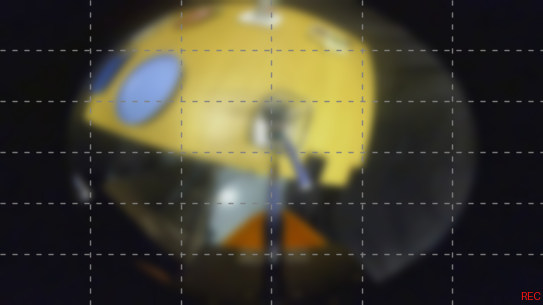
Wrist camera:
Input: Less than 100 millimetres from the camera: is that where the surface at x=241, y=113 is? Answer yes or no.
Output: No.
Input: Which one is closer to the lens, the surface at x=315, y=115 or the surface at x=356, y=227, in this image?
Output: The surface at x=315, y=115 is closer.
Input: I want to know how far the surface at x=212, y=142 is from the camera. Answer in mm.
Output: It's roughly 262 millimetres from the lens.
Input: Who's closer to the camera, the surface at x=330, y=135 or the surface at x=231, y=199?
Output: The surface at x=330, y=135 is closest.
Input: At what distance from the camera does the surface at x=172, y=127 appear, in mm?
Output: I'd estimate 227 millimetres.
